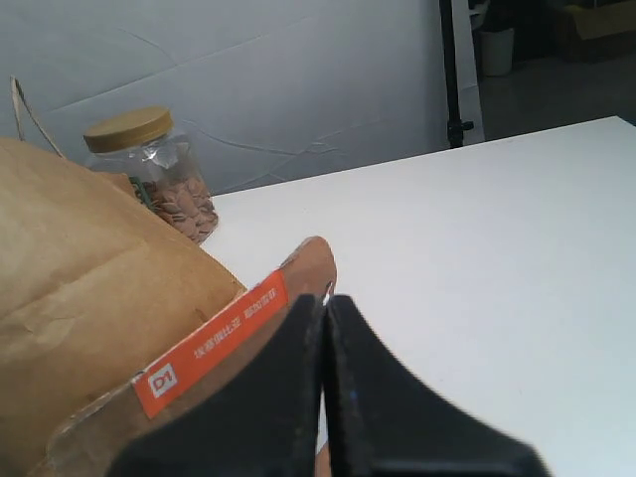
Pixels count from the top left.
Okay, the orange-red label @ [214, 343] versus the brown paper bag @ [80, 258]: which one's closer to the camera? Answer in a sentence. Answer: Weighing the orange-red label @ [214, 343] against the brown paper bag @ [80, 258] for camera distance, the nearer is the orange-red label.
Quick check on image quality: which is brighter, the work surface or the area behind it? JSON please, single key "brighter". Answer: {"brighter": "work surface"}
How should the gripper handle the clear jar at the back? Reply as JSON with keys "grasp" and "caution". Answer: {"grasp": "close around the sides of the jar body, below the lid", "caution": "keep it upright and don't lift by the lid, as it may come loose"}
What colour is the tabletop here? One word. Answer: White
